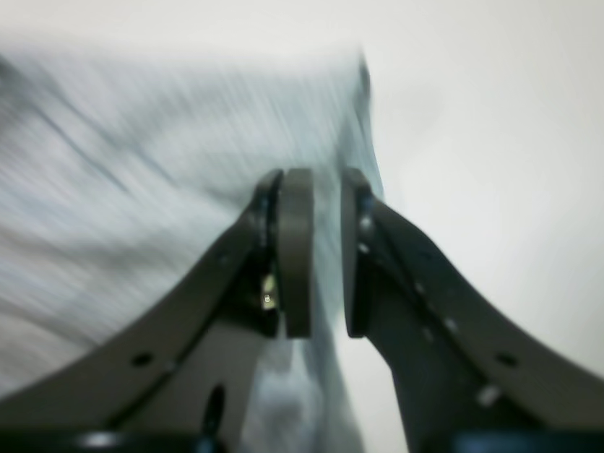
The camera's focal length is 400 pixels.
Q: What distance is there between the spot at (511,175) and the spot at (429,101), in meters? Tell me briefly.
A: roughly 0.065 meters
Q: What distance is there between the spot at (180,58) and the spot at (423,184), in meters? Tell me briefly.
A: roughly 0.142 meters
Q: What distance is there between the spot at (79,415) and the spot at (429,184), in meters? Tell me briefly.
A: roughly 0.196 meters
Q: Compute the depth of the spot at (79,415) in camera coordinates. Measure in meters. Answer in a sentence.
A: It's roughly 0.049 meters from the lens.
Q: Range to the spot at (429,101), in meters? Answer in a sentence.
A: Its depth is about 0.218 meters.
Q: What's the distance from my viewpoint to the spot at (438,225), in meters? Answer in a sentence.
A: That's 0.212 meters.
